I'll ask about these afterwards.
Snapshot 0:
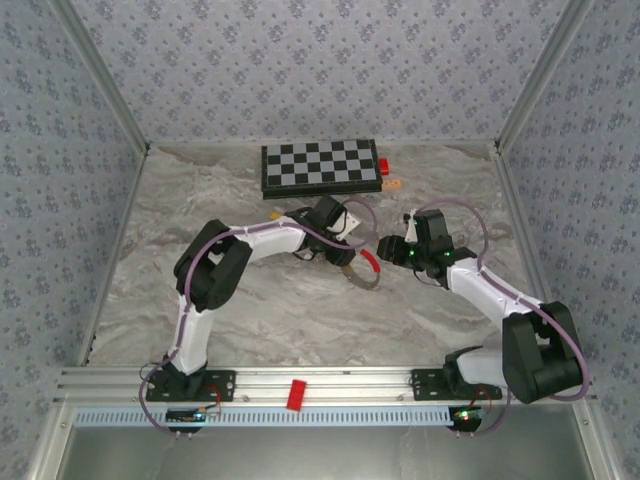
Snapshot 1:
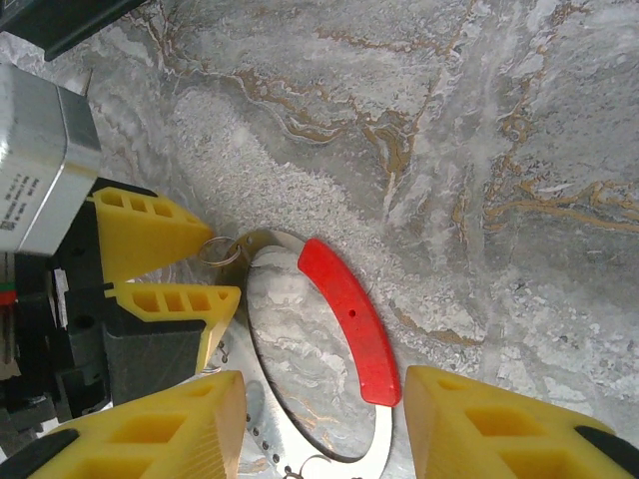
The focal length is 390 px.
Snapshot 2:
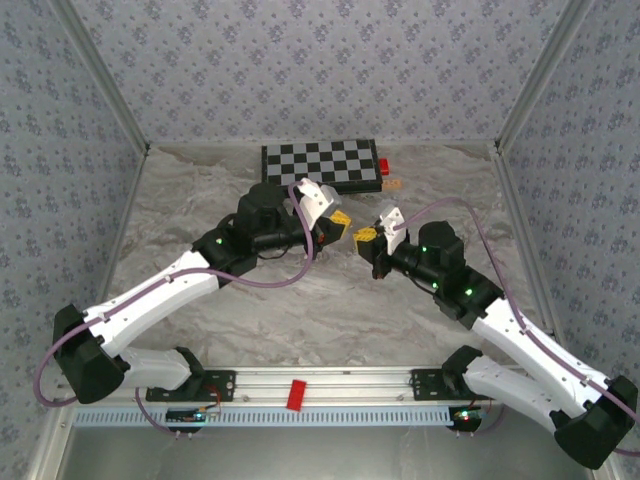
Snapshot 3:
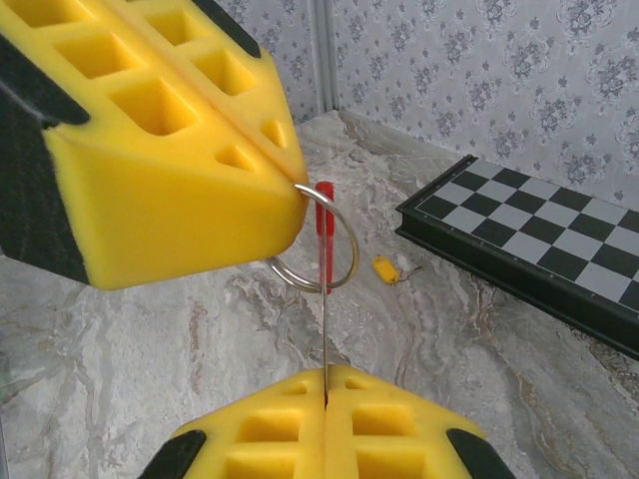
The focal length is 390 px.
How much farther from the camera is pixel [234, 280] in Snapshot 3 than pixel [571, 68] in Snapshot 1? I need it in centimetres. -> 36.0 centimetres
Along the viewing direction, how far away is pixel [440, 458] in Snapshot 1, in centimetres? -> 6.8 centimetres
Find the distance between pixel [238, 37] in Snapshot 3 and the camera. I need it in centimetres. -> 8.2 centimetres
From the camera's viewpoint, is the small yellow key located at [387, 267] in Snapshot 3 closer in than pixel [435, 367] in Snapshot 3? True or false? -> false
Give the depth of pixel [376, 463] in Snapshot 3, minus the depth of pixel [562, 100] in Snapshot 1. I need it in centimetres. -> -8.5 centimetres
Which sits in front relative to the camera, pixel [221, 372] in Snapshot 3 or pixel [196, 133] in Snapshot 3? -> pixel [196, 133] in Snapshot 3
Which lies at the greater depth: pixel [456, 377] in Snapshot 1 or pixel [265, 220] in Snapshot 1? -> pixel [265, 220] in Snapshot 1
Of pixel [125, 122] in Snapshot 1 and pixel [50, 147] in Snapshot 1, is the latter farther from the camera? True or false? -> false
